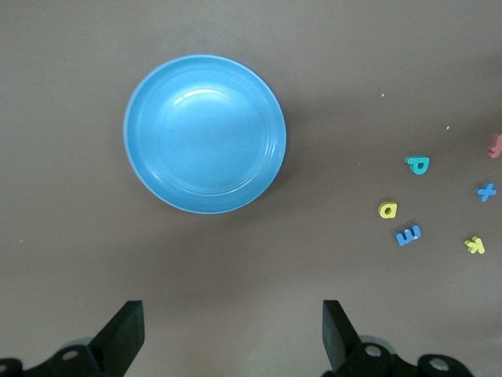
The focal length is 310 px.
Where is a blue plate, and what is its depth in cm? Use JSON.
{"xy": [205, 127], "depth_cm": 38.6}
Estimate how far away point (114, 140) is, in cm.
39.2
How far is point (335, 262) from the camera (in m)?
0.482
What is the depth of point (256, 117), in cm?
38.2
